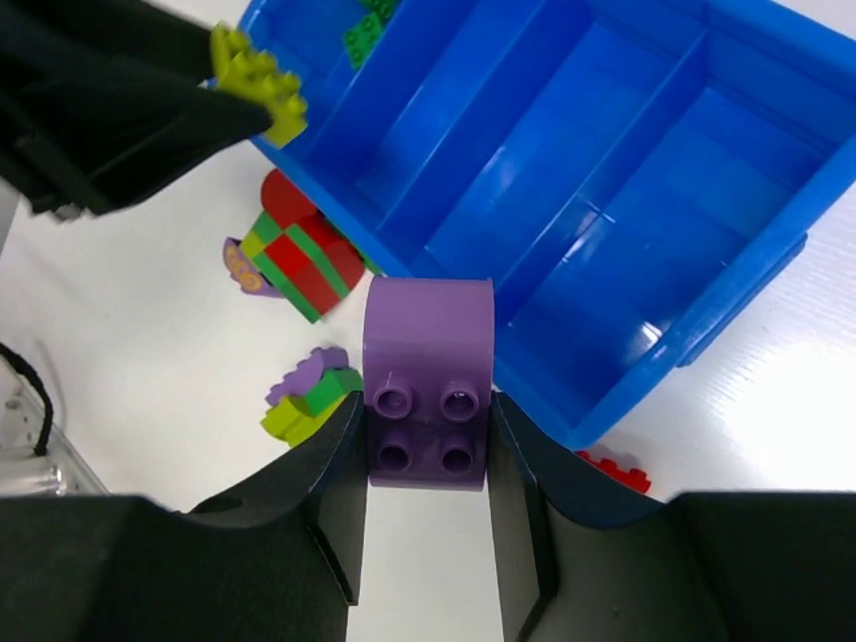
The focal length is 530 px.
Hey, how wide's the purple brick, in centimeters? A rough figure will do. About 3cm
Estimate the actual length of the purple brick. Answer in centimeters. A rough figure will do. About 5cm
How far away does the purple brick sit from the point where this was shot, in centimeters? A rough figure will do. About 13cm
